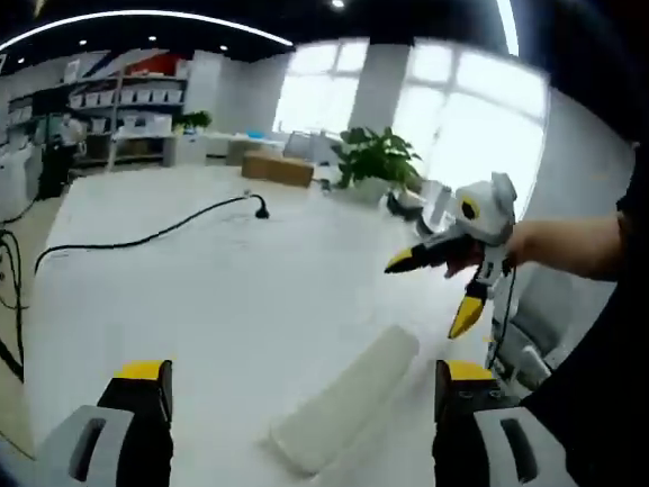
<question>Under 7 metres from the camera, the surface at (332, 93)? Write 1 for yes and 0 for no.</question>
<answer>1</answer>
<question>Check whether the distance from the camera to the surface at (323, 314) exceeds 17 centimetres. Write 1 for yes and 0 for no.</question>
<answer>1</answer>
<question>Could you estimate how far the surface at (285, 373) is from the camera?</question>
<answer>23 centimetres</answer>
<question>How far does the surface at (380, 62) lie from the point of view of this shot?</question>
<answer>237 centimetres</answer>
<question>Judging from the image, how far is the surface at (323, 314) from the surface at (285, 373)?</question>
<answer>12 centimetres</answer>
